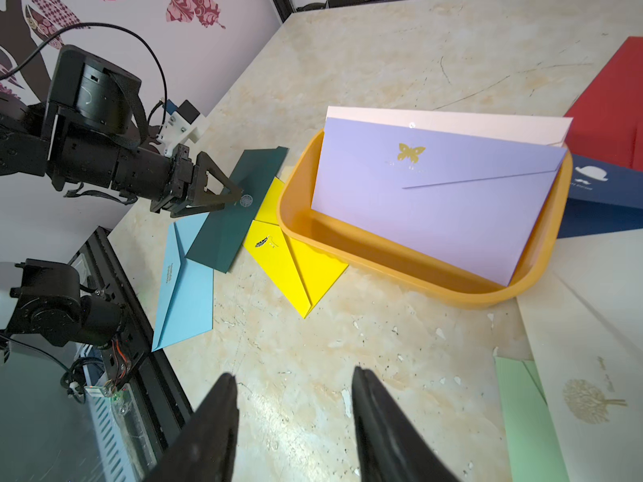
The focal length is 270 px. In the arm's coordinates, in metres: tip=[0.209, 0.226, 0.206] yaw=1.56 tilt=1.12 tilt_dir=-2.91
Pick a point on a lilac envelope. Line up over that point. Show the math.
Lilac envelope: at (455, 205)
Spot straight below the gripper: (393, 414)
Error right in the picture ≈ 0.094 m
Error up in the picture ≈ 0.151 m
Picture right, in the arm's axes = (cos(yaw), sin(yaw)) = (cos(1.56), sin(1.56)) = (0.011, 1.000)
Picture up, in the arm's axes = (-sin(yaw), cos(yaw)) = (-1.000, 0.011)
Move = error right × picture right + error up × picture up = 0.094 × (0.011, 1.000) + 0.151 × (-1.000, 0.011) = (-0.150, 0.096) m
Target = tip + move = (0.209, 0.226) + (-0.150, 0.096) = (0.059, 0.322) m
Distance to move = √((-0.150)² + 0.096²) = 0.178 m
Lined up before the move (within 0.02 m)? 0.178 ≥ 0.02, so no
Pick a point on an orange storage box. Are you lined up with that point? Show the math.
Orange storage box: at (412, 262)
Spot straight below the gripper: (393, 414)
Error right in the picture ≈ 0.047 m
Error up in the picture ≈ 0.126 m
Picture right, in the arm's axes = (cos(yaw), sin(yaw)) = (cos(1.56), sin(1.56)) = (0.011, 1.000)
Picture up, in the arm's axes = (-sin(yaw), cos(yaw)) = (-1.000, 0.011)
Move = error right × picture right + error up × picture up = 0.047 × (0.011, 1.000) + 0.126 × (-1.000, 0.011) = (-0.125, 0.048) m
Target = tip + move = (0.209, 0.226) + (-0.125, 0.048) = (0.084, 0.274) m
Distance to move = √((-0.125)² + 0.048²) = 0.134 m
Lined up (within 0.02 m)? 0.134 ≥ 0.02, so no
